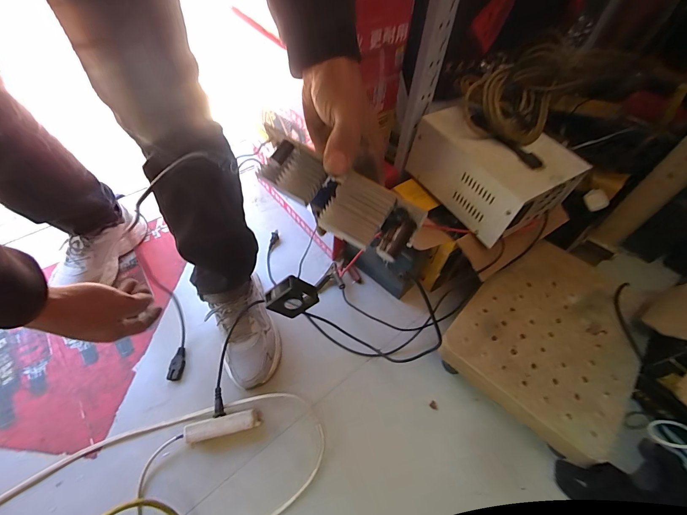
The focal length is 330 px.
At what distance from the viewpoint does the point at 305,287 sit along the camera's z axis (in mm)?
482

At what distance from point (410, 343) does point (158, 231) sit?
0.694 m

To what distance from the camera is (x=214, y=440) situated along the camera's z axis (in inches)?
22.79

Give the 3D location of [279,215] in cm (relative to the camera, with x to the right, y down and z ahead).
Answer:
(-18.5, -12.2, 94.2)

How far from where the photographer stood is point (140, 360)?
655 millimetres

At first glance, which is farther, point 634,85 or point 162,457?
point 634,85

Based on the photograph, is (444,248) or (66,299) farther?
(444,248)

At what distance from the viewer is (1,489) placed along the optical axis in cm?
52.0

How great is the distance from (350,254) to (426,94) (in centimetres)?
40.0

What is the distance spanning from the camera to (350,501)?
0.569 metres

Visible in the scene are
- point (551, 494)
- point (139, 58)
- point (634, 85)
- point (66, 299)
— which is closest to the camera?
point (66, 299)

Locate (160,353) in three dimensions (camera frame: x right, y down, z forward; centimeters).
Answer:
(-36.8, 19.4, 65.9)

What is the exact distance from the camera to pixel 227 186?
1.728ft

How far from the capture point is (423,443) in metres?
0.612

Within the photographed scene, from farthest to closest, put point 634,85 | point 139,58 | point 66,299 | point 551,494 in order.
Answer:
1. point 634,85
2. point 551,494
3. point 139,58
4. point 66,299

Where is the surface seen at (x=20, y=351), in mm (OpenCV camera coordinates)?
(-640, 187, 648)

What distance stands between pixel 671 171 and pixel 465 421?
59.3cm

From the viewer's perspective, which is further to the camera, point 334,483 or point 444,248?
point 444,248

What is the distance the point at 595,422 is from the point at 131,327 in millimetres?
725

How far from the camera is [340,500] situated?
567 millimetres

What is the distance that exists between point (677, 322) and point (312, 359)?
817mm

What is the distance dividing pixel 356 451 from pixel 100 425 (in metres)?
0.462

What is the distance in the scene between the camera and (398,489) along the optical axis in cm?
58.1
